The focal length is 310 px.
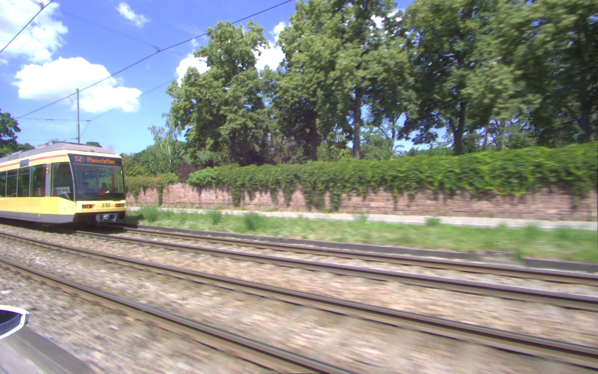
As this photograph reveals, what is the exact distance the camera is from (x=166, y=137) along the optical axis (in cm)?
5102

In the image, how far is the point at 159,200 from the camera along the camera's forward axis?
2551 centimetres

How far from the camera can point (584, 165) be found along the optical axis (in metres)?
11.3

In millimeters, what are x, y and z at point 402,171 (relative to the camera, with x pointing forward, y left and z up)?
(14714, -4982, 972)

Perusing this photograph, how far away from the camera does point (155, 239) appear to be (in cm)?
1037

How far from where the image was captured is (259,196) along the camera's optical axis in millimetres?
19938

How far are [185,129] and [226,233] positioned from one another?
19.7 metres

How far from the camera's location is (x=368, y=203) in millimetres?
16072

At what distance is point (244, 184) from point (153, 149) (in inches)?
1327

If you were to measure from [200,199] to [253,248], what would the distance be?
1570 centimetres

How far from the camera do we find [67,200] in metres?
11.3

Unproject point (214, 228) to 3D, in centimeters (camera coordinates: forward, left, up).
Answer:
(1131, 316, -128)

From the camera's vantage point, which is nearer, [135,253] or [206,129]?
[135,253]

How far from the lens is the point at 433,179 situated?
46.5 feet

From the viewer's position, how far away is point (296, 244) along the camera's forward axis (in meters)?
8.77

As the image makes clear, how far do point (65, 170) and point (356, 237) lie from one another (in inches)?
667

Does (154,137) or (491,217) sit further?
(154,137)

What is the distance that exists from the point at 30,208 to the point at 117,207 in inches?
183

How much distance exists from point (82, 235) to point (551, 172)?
1794 centimetres

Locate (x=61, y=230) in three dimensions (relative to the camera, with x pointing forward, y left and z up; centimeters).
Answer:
(1261, 979, -148)

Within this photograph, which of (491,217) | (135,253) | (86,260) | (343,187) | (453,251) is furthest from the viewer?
(343,187)

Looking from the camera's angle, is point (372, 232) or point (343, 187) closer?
point (372, 232)

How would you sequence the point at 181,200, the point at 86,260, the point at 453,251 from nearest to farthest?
the point at 453,251 → the point at 86,260 → the point at 181,200
